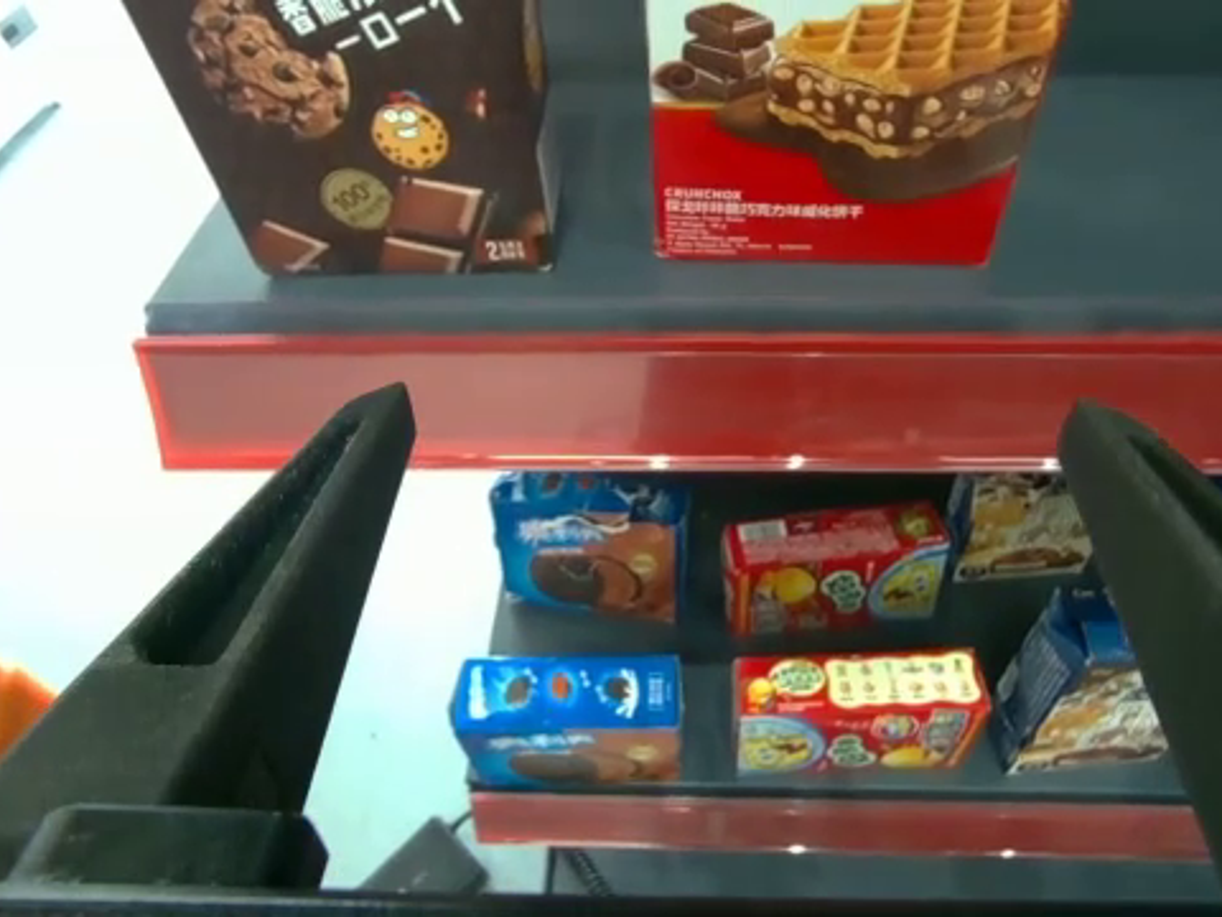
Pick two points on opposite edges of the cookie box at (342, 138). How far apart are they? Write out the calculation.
True span ≈ 8.4 cm
Edge pixels: (194, 138), (538, 138)
Span in pixels = 538 − 194 = 344 px
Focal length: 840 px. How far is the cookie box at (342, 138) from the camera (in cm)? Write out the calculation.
Depth = focal length × true span ÷ span in pixels = 840 × 8.4 ÷ 344 = 20.5 cm
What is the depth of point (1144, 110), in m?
0.294
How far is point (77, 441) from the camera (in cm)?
149.8
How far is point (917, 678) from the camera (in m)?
0.480
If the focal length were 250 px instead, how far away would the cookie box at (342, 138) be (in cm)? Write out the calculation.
Depth = focal length × true span ÷ span in pixels = 250 × 8.4 ÷ 344 = 6.1 cm
